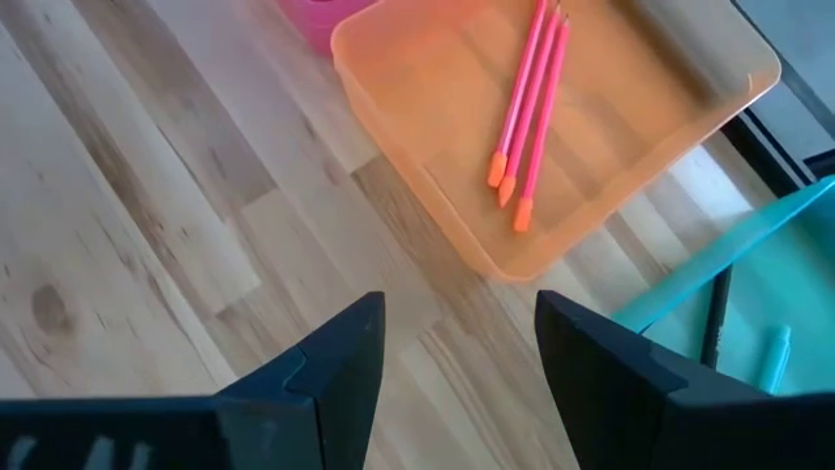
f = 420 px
**Question:** What lateral correction lines the TCP up with the orange bin at pixel (431, 156) (centimetres)?
**Answer:** 0.7 cm left

**Question:** how far in front of the tool tip is the orange bin at pixel (431, 156), along the approach
I need it in centimetres.
**Answer:** 21.6 cm

